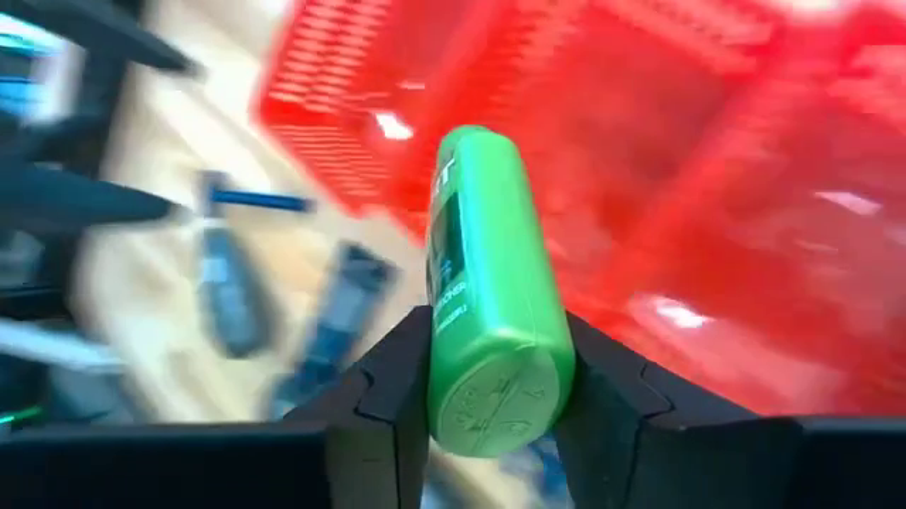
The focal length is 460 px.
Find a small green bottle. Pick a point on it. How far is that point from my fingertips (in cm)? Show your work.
Where the fingertips would meet: pixel (496, 334), depth ≈ 10.9 cm
Small green bottle: pixel (487, 306), depth ≈ 8.0 cm
Ahead = object depth - fingertip depth = 8.0 - 10.9 = -2.9 cm
Right of the fingertips ≈ -0.4 cm
Down from the fingertips ≈ -1.0 cm
Distance = sqrt(ahead^2 + right^2 + down^2) = sqrt((-2.9)^2 + (-0.4)^2 + (-1.0)^2) = 3.1 cm
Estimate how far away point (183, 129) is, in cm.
39.8
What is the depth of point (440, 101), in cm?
25.4
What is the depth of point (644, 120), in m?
0.22
